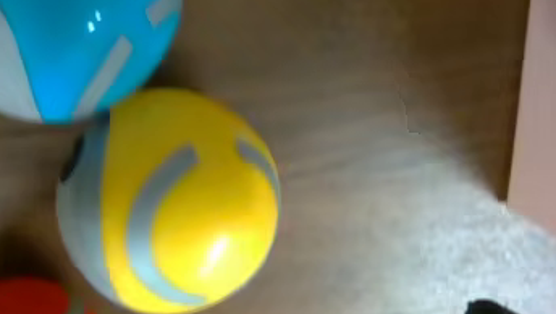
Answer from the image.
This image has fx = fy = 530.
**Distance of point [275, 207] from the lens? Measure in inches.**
5

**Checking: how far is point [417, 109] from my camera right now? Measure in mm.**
185

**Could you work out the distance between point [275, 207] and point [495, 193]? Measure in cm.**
10

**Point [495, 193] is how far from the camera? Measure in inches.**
8

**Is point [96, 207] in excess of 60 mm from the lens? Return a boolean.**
True

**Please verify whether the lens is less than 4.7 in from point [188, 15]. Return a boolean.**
False

